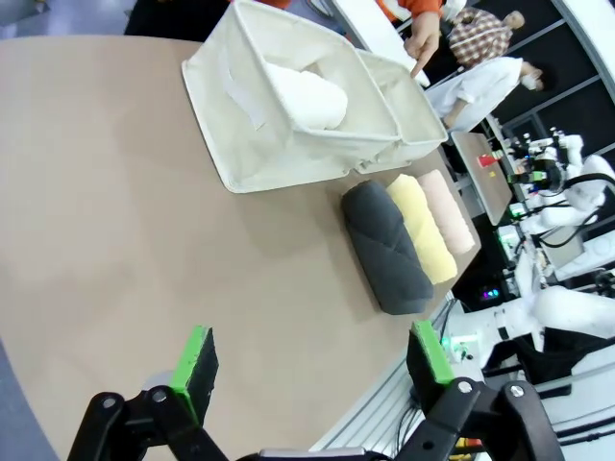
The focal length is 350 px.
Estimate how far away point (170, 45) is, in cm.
44.0
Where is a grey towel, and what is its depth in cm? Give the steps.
Pixel: (387, 245)
Edges: (357, 185), (412, 313)
Size in pixels = sqrt((412 - 357)^2 + (313 - 185)^2) = 139 px
Actual size: about 21.4 cm
Distance from the camera = focal length * actual size / size in pixels = 350 * 21.4 / 139 = 53.9 cm
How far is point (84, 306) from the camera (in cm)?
26.2
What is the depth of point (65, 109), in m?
0.300
